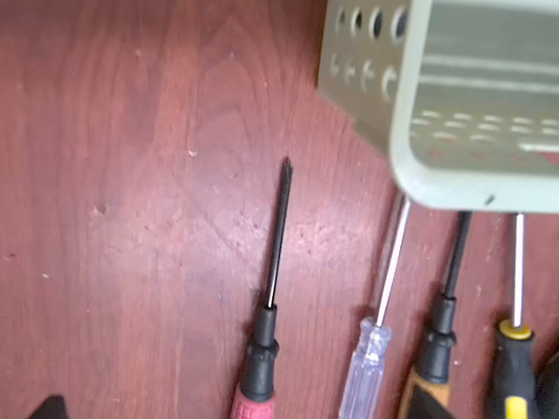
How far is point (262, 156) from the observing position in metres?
0.198

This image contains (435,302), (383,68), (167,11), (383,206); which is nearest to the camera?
(383,68)

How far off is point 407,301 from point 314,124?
108 millimetres

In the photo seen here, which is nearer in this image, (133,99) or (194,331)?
(133,99)

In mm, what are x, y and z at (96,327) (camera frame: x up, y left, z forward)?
(-49, 85, 210)

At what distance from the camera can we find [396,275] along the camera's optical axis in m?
0.242

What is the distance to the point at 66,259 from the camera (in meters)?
0.194

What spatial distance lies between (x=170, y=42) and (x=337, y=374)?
0.183 m

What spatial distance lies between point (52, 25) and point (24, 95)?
0.028 metres

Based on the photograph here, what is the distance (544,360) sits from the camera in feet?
0.963

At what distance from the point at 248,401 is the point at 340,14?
0.174 m

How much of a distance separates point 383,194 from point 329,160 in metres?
0.033

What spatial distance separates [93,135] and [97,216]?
0.034 meters

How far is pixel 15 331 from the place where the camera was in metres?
0.201

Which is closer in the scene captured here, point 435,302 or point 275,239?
point 275,239

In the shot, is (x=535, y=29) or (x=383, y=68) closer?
(x=383, y=68)

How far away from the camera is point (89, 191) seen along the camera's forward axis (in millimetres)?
185

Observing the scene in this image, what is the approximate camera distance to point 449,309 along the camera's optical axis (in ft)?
0.806

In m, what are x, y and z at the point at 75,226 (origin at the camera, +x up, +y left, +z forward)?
(-0.006, 0.088, 0.189)

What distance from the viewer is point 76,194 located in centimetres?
18.4

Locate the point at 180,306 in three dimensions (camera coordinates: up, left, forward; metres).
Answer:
(-0.041, 0.047, 0.218)

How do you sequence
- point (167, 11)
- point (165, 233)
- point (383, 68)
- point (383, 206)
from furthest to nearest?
point (383, 206)
point (165, 233)
point (167, 11)
point (383, 68)

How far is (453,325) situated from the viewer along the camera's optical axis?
26.5cm
